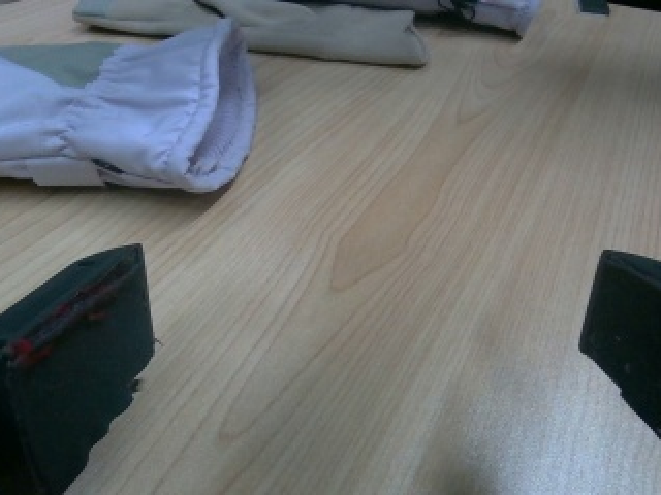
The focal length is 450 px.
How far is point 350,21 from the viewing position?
11.50 inches

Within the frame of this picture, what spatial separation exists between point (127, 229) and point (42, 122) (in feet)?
0.17

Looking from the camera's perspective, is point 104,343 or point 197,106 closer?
point 104,343

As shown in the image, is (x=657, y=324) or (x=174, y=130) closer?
(x=657, y=324)

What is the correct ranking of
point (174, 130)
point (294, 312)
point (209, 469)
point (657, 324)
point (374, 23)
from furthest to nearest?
point (374, 23), point (174, 130), point (294, 312), point (209, 469), point (657, 324)

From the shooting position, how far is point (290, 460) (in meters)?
0.12

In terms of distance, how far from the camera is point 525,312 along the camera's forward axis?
0.491 ft

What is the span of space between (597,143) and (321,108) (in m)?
0.14

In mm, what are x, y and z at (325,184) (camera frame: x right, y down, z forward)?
(-2, -27, 194)

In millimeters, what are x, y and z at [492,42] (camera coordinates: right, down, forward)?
(109, -139, 302)

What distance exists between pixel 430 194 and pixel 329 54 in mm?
138

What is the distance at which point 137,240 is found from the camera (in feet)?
0.55

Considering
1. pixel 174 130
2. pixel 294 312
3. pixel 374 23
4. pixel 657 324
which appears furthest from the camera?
pixel 374 23

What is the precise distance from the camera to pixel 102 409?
73mm

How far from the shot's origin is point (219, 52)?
19.3 cm

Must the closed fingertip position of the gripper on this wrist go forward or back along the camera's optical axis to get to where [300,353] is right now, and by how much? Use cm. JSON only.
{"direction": "forward", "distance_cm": 2.4}

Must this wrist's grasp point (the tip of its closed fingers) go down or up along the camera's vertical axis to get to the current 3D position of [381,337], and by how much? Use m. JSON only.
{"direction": "down", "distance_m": 0.022}

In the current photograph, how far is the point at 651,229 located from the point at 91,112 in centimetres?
22.6

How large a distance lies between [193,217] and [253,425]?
0.294ft

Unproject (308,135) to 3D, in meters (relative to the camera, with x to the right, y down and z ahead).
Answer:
(-0.011, -0.055, 0.220)

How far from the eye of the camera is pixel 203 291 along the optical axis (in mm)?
152

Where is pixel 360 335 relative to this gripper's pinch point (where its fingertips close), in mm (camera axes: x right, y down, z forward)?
(1, 21, 29)

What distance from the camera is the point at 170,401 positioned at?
124mm

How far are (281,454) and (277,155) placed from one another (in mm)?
134

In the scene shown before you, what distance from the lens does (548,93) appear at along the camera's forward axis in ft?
0.83

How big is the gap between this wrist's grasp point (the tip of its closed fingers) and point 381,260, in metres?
0.05
